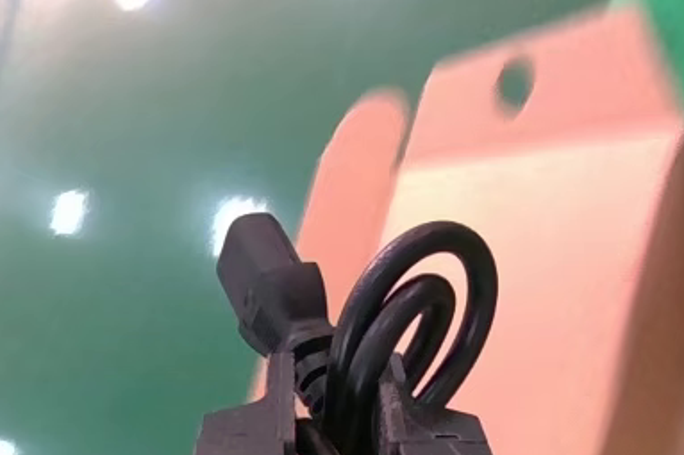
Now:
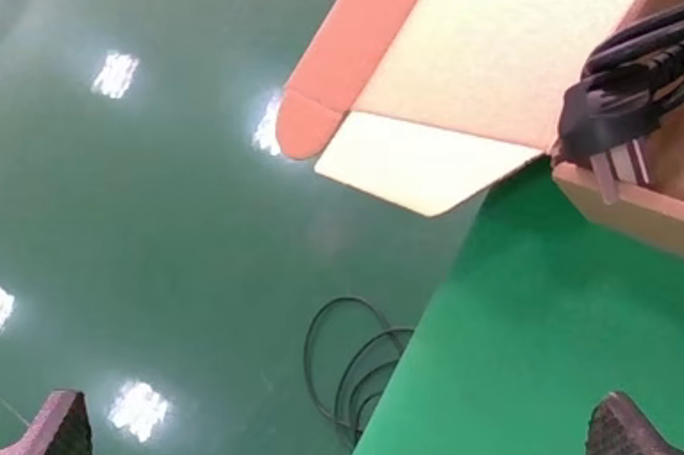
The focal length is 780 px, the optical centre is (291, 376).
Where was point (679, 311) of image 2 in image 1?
out of view
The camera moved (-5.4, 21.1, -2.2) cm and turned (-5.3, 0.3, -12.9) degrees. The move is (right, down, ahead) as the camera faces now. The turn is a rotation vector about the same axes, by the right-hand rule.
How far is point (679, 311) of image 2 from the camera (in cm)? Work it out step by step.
Same point in image 1: out of view, so can't triangulate
Estimated depth ≈ 32.4 cm
